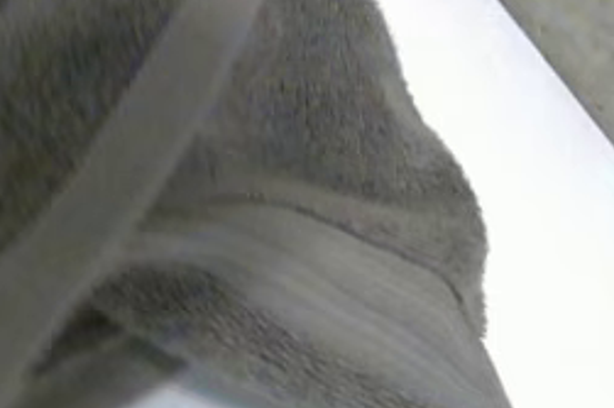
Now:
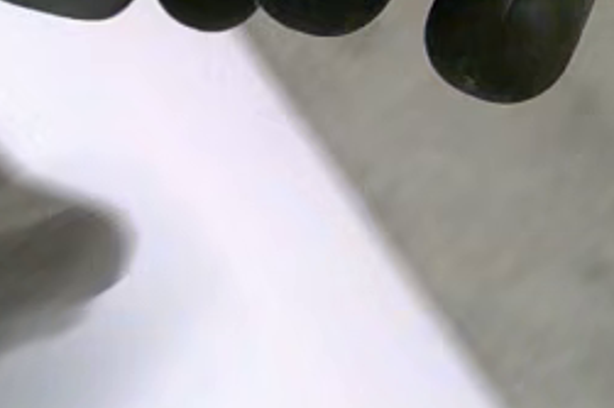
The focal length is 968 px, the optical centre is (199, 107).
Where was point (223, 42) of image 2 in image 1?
[520, 54]
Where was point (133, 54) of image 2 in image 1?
[435, 72]
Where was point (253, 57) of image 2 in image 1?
[552, 70]
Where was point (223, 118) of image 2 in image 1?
[537, 143]
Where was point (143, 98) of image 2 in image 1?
[454, 123]
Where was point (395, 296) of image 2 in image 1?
out of view
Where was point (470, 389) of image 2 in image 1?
out of view
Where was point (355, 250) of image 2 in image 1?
out of view
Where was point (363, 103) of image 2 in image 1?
out of view
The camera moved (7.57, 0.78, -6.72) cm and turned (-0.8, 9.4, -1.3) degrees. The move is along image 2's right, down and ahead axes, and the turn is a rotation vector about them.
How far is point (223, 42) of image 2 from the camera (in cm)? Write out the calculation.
In image 1: (520, 54)
Lens distortion: small
Without the rotation = (520, 54) rotated by (0.8, -9.4, 1.3) degrees = (353, 48)
Shift in x = 353 - 223 = 130 px
Pixels from centre = 353 - 199 = 154 px
Depth = (focal length · move right - pixels from centre · move ahead) / shift = (968 · 7.57 - 154 · (-6.72)) / 130 = (7327.76 - (-1034.88)) / 130 = 8362.64 / 130 = 64.3 cm
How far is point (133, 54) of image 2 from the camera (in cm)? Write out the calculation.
In image 1: (435, 72)
Lens distortion: small
Without the rotation = (435, 72) rotated by (0.8, -9.4, 1.3) degrees = (273, 63)
Shift in x = 273 - 133 = 140 px
Pixels from centre = 273 - 199 = 74 px
Depth = (focal length · move right - pixels from centre · move ahead) / shift = (968 · 7.57 - 74 · (-6.72)) / 140 = (7327.76 - (-497.28)) / 140 = 7825.04 / 140 = 55.9 cm
